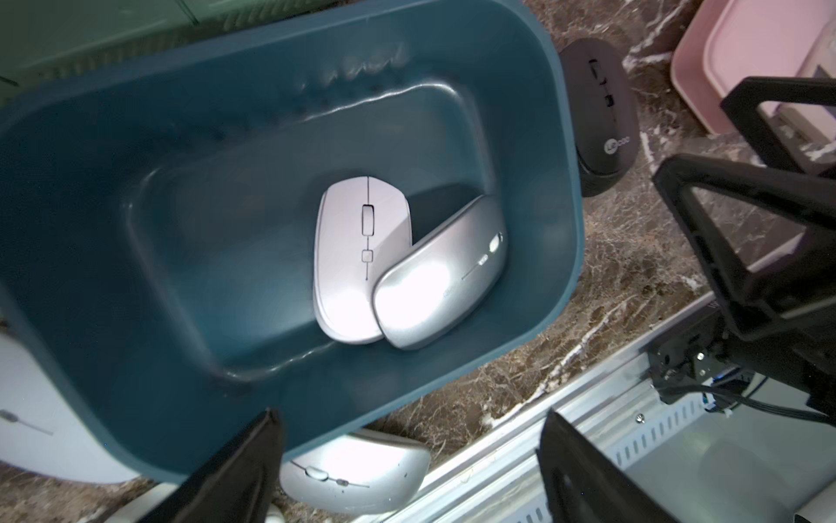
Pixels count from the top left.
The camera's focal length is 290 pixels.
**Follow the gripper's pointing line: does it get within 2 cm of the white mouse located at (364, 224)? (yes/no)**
No.

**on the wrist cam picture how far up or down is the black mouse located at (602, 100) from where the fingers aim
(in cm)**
9 up

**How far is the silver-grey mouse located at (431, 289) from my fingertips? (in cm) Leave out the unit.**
8

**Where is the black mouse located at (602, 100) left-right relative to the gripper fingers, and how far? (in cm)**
13 to the right

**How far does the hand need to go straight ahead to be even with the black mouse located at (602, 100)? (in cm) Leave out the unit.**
16

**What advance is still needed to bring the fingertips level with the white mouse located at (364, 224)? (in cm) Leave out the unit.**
10

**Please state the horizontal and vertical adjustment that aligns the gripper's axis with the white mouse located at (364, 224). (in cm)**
3 to the left, then 3 up

